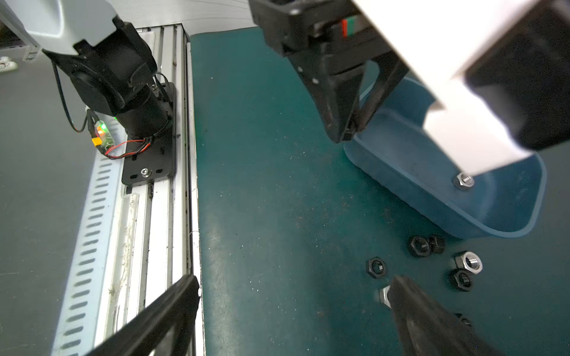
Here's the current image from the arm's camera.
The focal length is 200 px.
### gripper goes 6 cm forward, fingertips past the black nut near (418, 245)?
nope

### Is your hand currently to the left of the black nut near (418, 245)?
yep

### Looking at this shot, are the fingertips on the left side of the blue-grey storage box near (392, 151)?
yep

